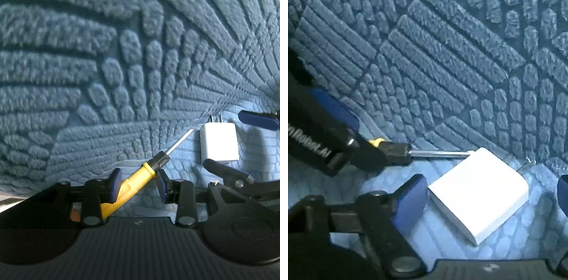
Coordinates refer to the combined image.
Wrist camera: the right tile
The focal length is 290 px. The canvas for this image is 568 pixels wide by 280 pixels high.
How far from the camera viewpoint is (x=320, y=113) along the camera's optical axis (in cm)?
13.1

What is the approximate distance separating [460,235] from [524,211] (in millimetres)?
39

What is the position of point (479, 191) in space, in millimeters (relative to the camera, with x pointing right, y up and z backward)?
(24, -25, -138)

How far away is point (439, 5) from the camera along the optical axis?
0.138m

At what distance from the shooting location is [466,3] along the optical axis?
0.427 feet

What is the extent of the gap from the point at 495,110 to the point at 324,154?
0.102 m

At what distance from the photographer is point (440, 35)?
151 mm

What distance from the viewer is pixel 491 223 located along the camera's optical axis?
0.129m

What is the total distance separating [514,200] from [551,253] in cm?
4.0

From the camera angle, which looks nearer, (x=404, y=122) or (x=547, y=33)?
(x=547, y=33)

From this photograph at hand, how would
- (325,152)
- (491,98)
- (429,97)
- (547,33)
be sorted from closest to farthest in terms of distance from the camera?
(547,33), (325,152), (491,98), (429,97)

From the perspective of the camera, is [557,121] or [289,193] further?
[289,193]

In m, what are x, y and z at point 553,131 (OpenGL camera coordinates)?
(0.074, 0.005, -0.159)

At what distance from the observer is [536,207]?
15.5 centimetres

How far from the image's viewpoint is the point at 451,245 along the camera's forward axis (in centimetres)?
15.6

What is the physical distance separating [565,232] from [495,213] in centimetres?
4.8

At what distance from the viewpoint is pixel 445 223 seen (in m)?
0.165

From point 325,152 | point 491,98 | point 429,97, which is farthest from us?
point 429,97

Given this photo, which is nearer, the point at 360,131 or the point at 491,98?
the point at 491,98

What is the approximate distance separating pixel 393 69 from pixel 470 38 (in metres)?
0.061

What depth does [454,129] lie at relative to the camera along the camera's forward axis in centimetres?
19.8

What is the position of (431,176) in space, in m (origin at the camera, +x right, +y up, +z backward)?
(0.002, -0.024, -0.193)
